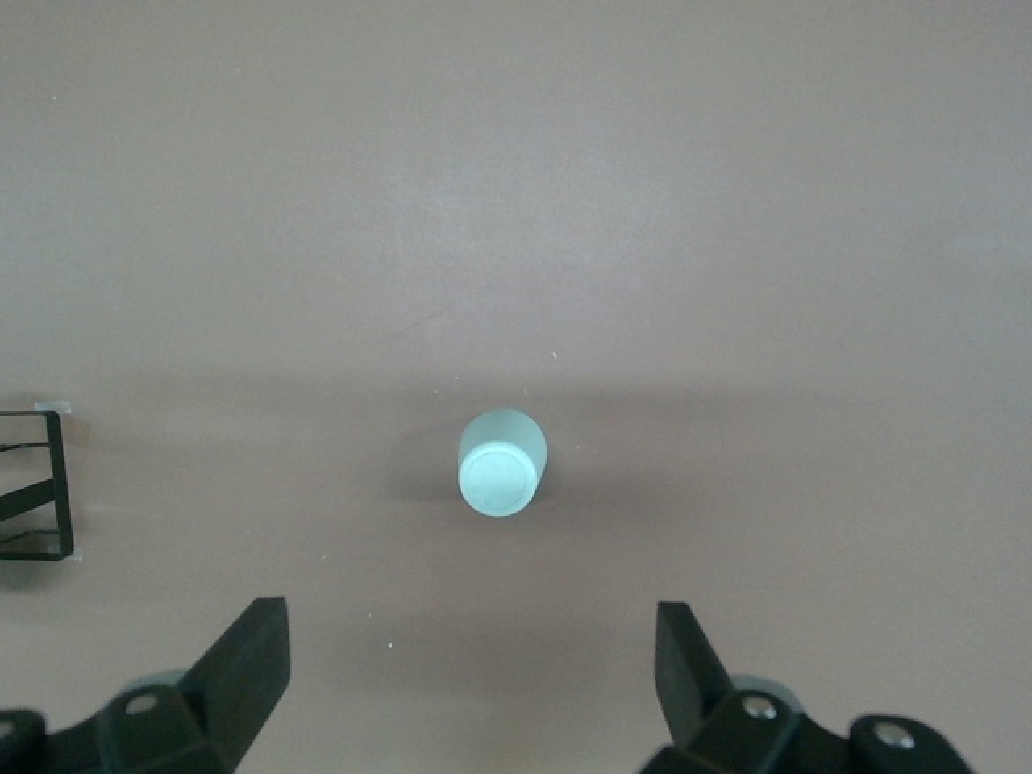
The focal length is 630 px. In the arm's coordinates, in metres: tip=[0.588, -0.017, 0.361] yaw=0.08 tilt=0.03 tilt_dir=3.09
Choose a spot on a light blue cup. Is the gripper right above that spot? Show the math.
Light blue cup: at (503, 450)
Spot straight below the gripper: (514, 414)
Gap right in the picture ≈ -0.005 m
Gap up in the picture ≈ -0.017 m
Picture right, in the arm's axes = (cos(yaw), sin(yaw)) = (cos(0.08), sin(0.08)) = (0.997, 0.080)
Picture up, in the arm's axes = (-sin(yaw), cos(yaw)) = (-0.080, 0.997)
Move = gap right × picture right + gap up × picture up = -0.005 × (0.997, 0.080) + (-0.017) × (-0.080, 0.997) = (-0.004, -0.017) m
Target = tip + move = (0.588, -0.017) + (-0.004, -0.017) = (0.584, -0.034) m
Length of the move = √((-0.004)² + (-0.017)²) = 0.017 m
Lined up (within 0.02 m)? 0.017 < 0.02, so yes
